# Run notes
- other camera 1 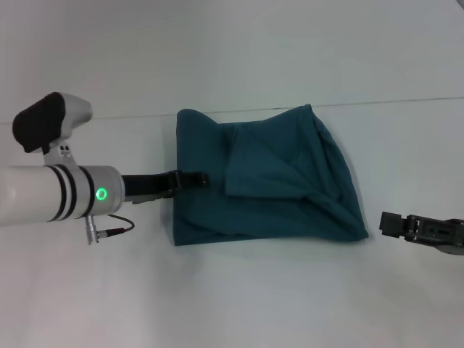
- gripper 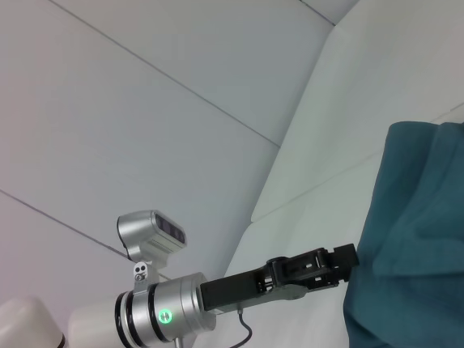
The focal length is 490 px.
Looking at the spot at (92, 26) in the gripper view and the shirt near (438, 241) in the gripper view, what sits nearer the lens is the shirt near (438, 241) in the gripper view.
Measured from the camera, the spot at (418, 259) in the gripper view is 44.1 centimetres away.
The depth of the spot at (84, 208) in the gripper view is 98.1 centimetres.
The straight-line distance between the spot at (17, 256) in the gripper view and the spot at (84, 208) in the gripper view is 14.6 centimetres.
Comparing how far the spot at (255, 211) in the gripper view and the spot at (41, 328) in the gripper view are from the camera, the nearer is the spot at (41, 328) in the gripper view.
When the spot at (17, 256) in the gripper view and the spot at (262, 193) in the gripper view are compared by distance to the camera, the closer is the spot at (17, 256) in the gripper view.
